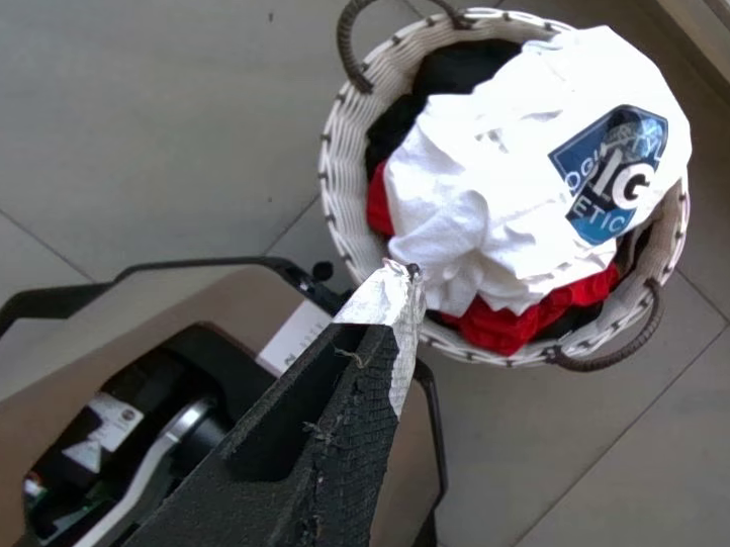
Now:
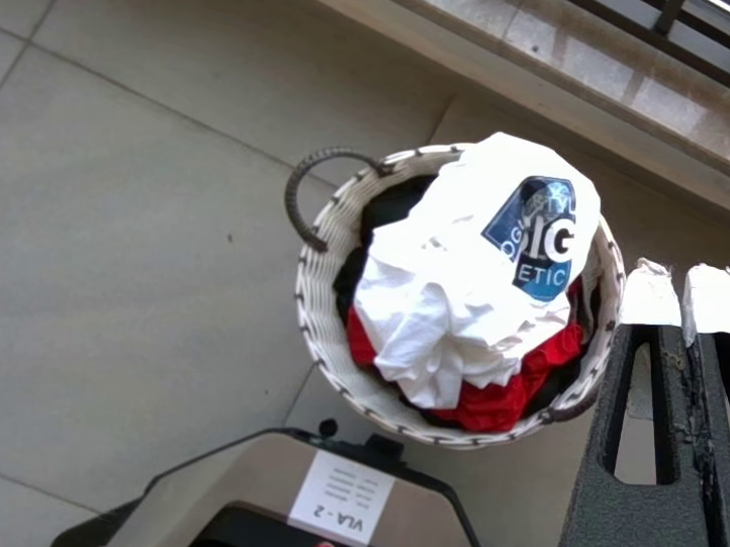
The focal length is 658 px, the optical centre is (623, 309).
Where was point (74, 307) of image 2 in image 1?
[84, 37]
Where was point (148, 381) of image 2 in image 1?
[149, 145]
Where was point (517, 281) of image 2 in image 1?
[570, 214]
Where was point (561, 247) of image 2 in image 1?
[631, 193]
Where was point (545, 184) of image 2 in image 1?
[639, 118]
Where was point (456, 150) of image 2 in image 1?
[550, 28]
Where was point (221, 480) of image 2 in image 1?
[197, 297]
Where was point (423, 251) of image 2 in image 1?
[477, 143]
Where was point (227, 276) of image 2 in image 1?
[259, 60]
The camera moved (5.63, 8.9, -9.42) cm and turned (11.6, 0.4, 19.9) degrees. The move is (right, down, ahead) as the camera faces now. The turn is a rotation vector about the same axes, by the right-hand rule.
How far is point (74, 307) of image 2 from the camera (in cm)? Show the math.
Same point in image 1: (84, 37)
Lens distortion: too large to triangulate
Estimated depth ≈ 105.9 cm
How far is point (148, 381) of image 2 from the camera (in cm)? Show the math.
Same point in image 1: (149, 145)
Lens distortion: too large to triangulate
Estimated depth ≈ 107.2 cm
